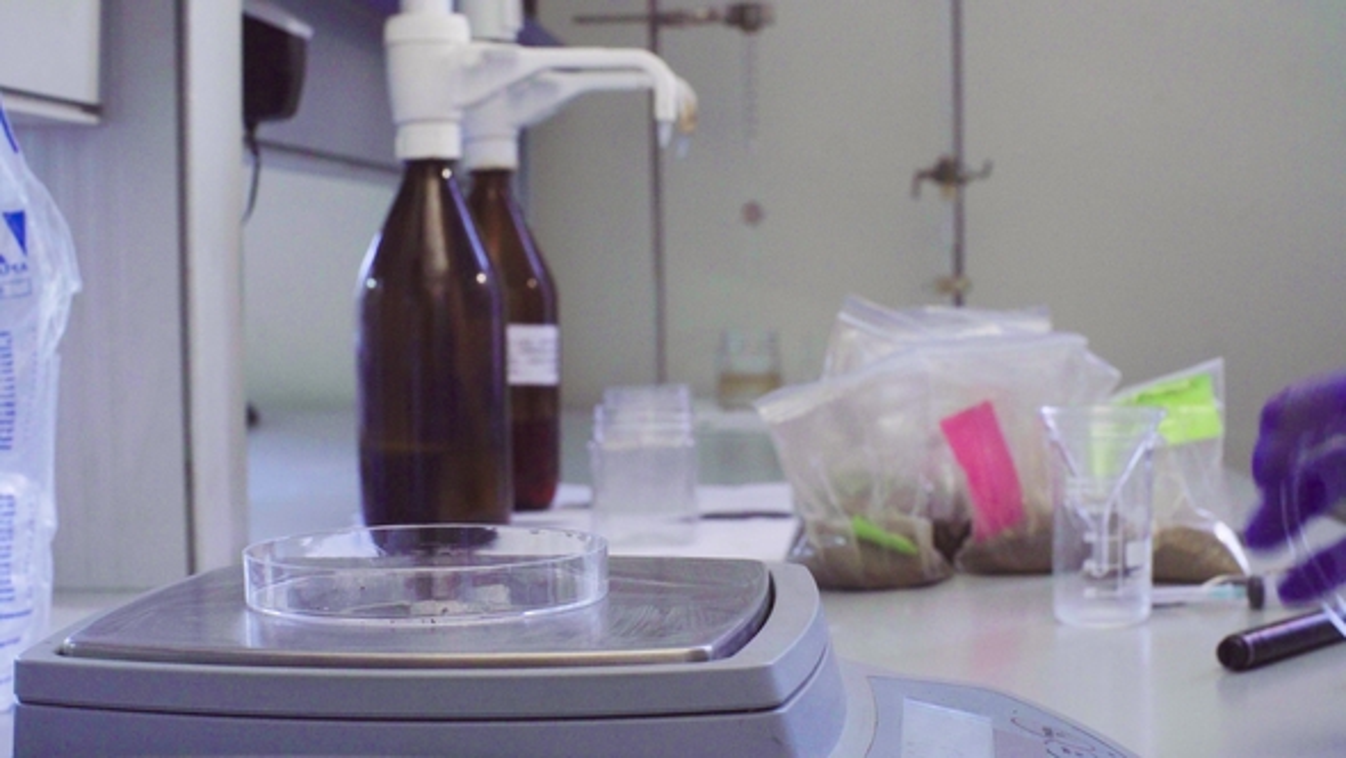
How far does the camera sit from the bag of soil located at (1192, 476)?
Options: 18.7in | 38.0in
38.0in

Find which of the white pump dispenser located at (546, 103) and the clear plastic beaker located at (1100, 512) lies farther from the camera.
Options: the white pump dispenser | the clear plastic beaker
the white pump dispenser

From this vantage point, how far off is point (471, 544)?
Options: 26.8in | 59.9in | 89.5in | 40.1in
26.8in

